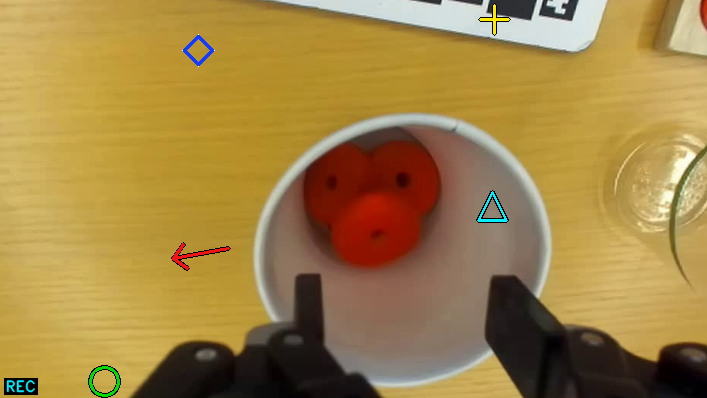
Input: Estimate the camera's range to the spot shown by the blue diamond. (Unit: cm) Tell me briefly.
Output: It's 25.4 centimetres away.
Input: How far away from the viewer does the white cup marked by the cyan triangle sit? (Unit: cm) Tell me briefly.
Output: That's 20.3 centimetres.
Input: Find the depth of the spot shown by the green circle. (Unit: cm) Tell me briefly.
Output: I'd estimate 29.5 centimetres.
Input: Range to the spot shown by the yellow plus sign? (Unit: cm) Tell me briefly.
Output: Roughly 25.5 centimetres.
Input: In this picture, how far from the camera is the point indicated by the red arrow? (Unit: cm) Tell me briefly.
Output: 27.9 centimetres.
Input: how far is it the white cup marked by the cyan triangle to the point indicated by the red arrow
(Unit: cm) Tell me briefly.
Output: It comes to 16.2 centimetres.
